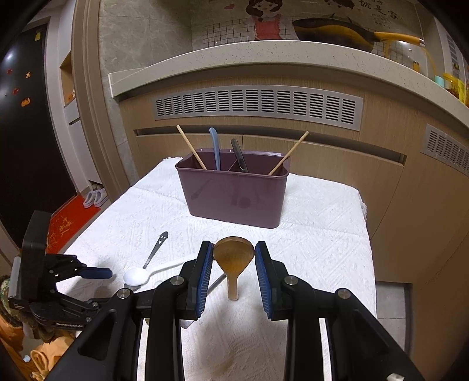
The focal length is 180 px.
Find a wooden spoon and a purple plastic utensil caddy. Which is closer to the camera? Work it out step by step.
Wooden spoon: at (233, 253), depth ≈ 13.0 cm
Purple plastic utensil caddy: at (228, 195), depth ≈ 29.3 cm
Compare the depths: 13.0 < 29.3
Closer: wooden spoon
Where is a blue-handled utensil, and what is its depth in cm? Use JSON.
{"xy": [212, 130], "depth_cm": 32.4}
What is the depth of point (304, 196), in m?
0.374
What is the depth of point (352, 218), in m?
0.305
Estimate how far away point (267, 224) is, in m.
0.307
